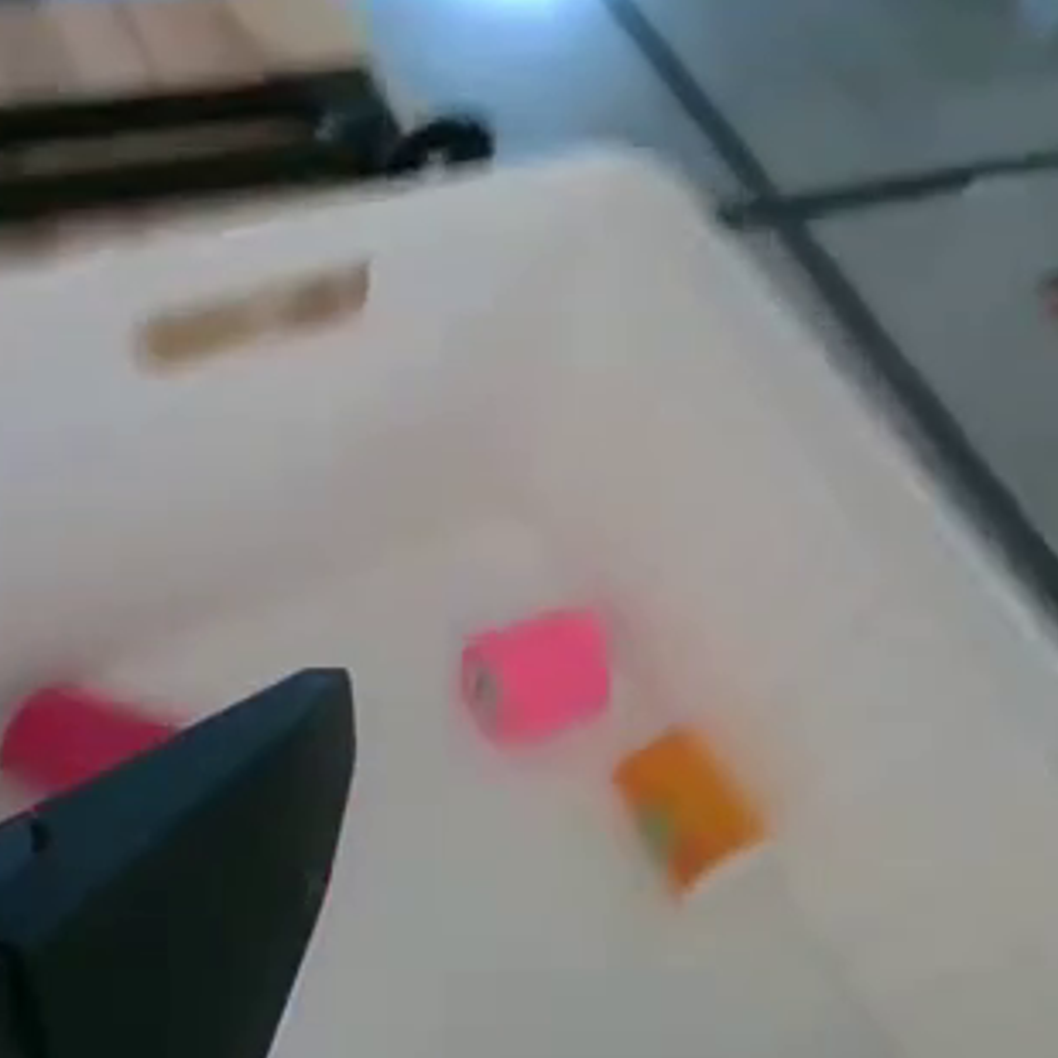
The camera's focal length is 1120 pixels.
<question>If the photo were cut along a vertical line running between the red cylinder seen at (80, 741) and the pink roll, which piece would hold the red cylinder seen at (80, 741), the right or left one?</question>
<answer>Left</answer>
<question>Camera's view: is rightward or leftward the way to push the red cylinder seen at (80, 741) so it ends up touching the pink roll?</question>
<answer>Rightward</answer>
